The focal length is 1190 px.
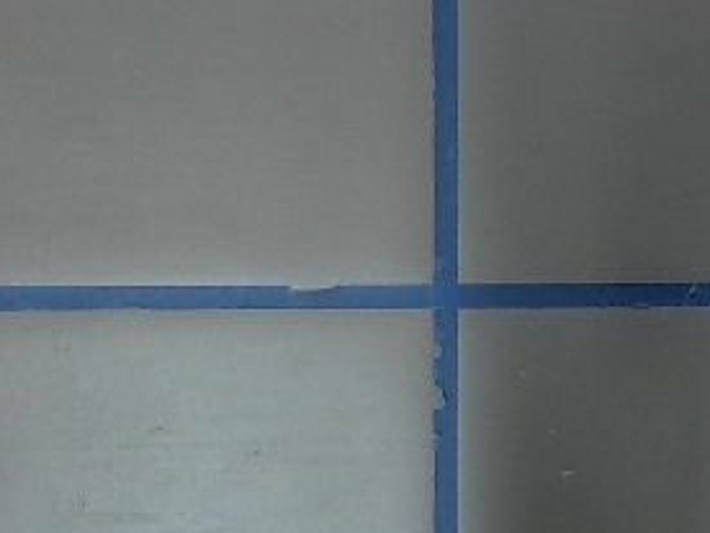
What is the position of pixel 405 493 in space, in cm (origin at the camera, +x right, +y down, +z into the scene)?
(2.1, 9.4, 48.9)

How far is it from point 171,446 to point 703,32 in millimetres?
273

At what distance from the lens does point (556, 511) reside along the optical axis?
48.5cm

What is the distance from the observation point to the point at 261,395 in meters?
0.493

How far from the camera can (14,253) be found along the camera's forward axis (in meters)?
0.499

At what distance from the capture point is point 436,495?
1.602 feet

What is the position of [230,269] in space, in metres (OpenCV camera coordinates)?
(-0.050, 0.001, 0.493)

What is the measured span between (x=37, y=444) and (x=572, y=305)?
228 mm

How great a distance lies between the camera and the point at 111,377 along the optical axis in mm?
497

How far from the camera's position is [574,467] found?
48.4 centimetres

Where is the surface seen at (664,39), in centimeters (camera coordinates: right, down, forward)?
(12.3, -9.0, 47.8)

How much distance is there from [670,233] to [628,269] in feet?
0.072

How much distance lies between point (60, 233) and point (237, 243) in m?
0.072

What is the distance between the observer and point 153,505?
0.497 m

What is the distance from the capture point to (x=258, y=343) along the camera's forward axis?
0.493 m

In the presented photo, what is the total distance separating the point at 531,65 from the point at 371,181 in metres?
0.078

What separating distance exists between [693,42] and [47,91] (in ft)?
0.846

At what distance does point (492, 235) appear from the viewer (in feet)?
1.591
